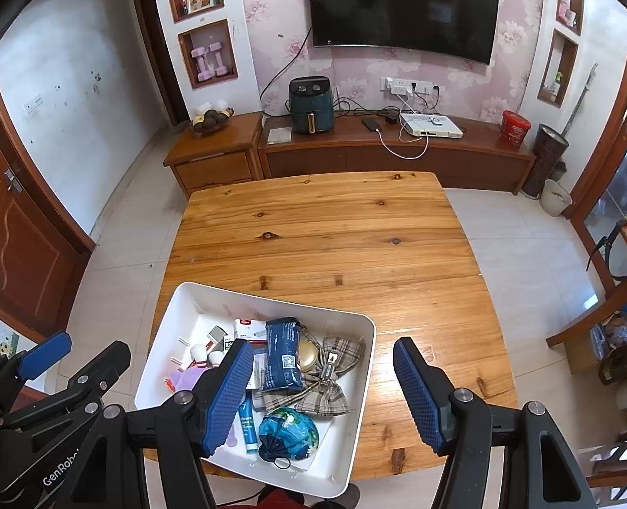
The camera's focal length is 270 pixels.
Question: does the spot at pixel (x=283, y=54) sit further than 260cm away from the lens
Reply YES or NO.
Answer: NO.

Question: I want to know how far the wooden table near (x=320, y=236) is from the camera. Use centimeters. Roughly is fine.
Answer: Approximately 51cm.

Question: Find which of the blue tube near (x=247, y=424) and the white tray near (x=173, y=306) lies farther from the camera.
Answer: The white tray is farther.

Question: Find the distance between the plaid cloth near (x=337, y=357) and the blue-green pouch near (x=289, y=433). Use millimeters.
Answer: Roughly 133mm in a straight line.

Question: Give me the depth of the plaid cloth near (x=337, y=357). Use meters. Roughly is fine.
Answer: Approximately 0.37m.

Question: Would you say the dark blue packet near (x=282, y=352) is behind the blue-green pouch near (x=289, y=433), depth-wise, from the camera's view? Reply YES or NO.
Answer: YES.

